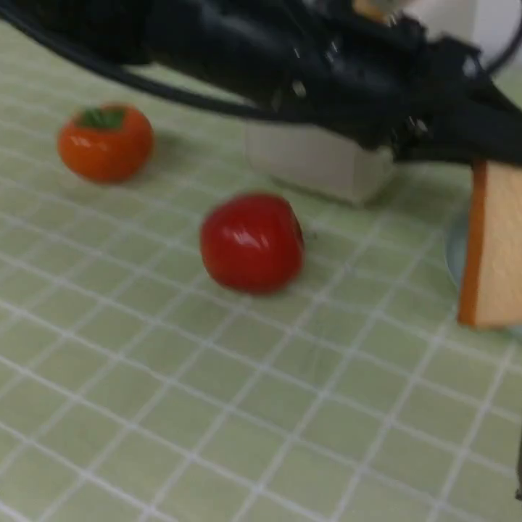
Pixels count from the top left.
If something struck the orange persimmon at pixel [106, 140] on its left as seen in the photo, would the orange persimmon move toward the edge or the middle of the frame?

the middle

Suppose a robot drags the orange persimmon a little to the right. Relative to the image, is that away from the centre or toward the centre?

toward the centre

